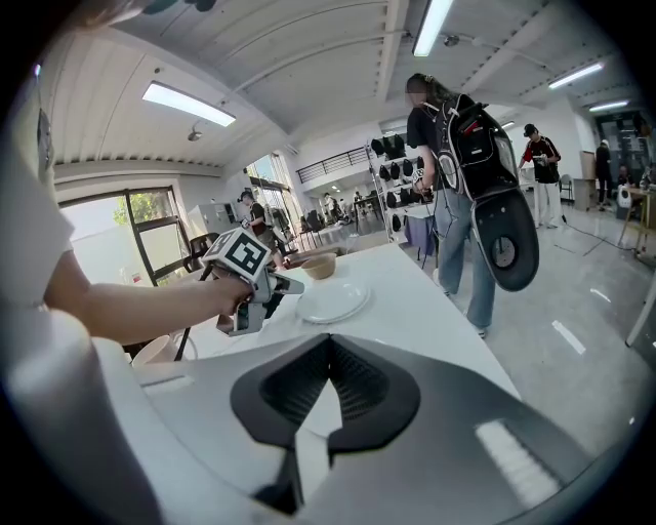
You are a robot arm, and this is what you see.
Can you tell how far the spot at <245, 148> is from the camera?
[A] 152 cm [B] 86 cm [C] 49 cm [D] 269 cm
[D]
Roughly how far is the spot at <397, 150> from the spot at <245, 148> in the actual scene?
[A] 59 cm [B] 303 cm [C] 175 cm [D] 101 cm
[B]
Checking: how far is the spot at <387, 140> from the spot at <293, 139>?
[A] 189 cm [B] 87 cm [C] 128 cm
[A]
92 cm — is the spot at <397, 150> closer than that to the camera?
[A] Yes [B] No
[B]
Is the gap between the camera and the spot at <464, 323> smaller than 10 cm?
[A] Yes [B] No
[B]
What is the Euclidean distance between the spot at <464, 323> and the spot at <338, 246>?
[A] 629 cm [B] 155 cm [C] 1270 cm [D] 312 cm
[D]
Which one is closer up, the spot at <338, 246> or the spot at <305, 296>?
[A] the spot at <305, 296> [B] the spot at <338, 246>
[A]
